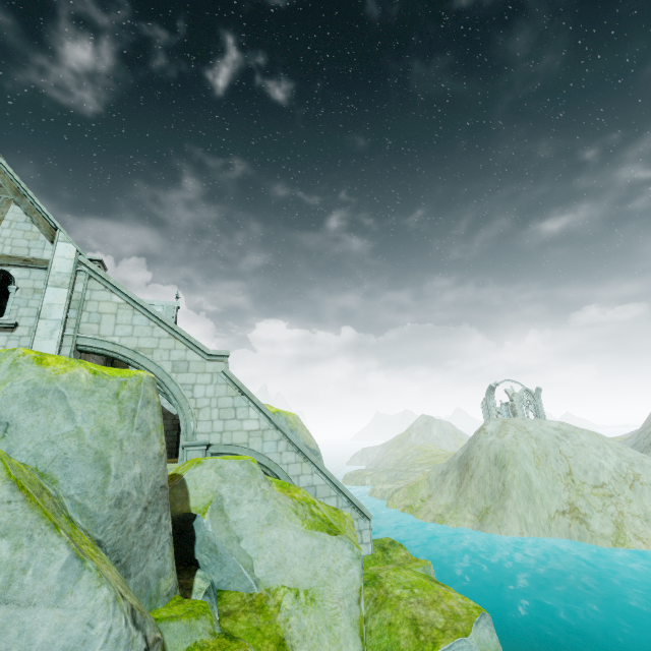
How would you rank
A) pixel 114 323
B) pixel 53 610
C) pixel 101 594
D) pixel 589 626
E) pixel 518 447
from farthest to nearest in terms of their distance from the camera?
pixel 518 447, pixel 589 626, pixel 114 323, pixel 101 594, pixel 53 610

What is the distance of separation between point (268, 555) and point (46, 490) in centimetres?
528

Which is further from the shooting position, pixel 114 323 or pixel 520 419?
pixel 520 419

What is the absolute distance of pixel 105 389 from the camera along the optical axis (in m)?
4.93

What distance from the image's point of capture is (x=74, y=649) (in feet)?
9.37

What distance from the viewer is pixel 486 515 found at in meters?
27.6

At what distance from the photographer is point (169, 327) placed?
10836 mm

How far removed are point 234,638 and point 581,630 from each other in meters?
24.8

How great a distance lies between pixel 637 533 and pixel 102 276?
34739mm

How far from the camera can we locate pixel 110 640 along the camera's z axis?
9.93 feet

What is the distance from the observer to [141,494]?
4.69 metres

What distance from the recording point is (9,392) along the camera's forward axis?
4.16 m

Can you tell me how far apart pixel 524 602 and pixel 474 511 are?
830 cm

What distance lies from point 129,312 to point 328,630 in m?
10.1

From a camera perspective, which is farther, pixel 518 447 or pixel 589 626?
pixel 518 447

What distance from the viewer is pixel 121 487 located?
173 inches

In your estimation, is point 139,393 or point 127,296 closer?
point 139,393

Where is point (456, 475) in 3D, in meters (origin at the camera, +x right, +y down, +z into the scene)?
(13.21, 15.17, 32.91)

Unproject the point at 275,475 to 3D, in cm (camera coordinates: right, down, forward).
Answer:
(-166, 495, 1073)

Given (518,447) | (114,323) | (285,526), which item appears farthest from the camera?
(518,447)

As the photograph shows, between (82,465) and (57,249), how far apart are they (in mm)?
9242

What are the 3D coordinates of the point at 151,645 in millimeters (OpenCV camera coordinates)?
(-1797, 3296, 3354)

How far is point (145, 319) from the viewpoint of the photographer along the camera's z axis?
10727mm
